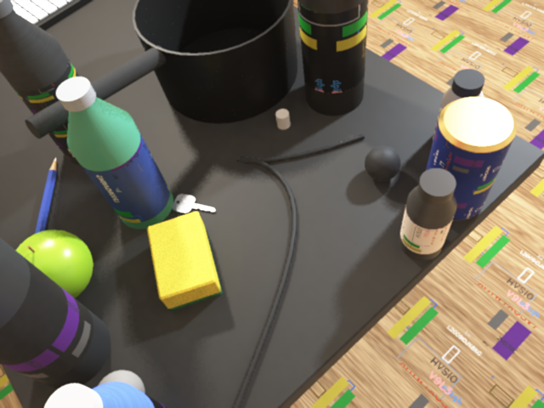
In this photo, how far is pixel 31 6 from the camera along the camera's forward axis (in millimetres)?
809

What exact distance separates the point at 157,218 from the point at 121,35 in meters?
0.374

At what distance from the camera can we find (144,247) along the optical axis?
0.538 metres

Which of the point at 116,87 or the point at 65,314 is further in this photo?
the point at 116,87

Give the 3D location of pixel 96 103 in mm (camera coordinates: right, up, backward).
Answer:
(-158, 91, -429)

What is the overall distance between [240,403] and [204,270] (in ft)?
0.419

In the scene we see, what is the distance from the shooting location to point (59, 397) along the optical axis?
10.91 inches

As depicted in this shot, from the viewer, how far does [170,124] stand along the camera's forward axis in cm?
63.9

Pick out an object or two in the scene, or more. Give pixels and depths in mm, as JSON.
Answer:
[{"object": "sponge", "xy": [183, 262], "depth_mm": 482}, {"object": "bottle", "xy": [115, 155], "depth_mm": 449}]

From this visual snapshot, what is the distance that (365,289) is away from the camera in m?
0.479

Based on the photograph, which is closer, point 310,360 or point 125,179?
point 310,360

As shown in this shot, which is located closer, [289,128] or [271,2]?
[289,128]

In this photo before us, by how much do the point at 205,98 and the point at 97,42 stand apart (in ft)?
0.943

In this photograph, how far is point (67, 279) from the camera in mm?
469

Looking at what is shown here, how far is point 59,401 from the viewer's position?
0.276 meters

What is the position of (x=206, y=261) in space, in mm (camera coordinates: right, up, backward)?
(-66, -58, -480)

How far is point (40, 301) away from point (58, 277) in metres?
0.100

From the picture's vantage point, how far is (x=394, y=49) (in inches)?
62.43
